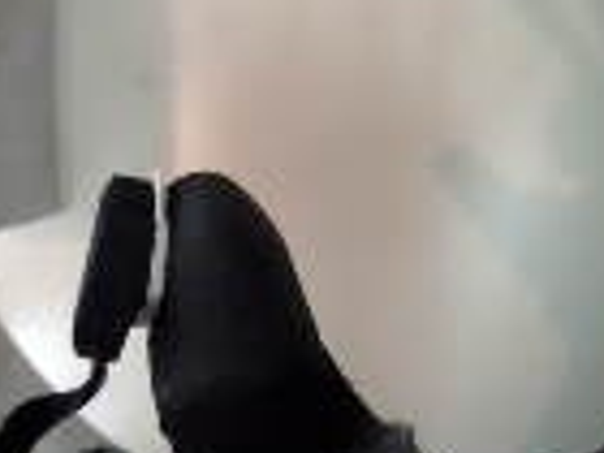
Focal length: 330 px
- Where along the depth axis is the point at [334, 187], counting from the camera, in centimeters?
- 17.7 cm
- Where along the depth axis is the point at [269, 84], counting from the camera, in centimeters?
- 16.6 cm
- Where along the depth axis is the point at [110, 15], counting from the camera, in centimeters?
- 16.0 cm
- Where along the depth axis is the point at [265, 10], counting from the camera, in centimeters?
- 15.5 cm
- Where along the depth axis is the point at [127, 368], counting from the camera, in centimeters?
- 22.7 cm
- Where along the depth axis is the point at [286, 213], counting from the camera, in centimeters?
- 18.4 cm
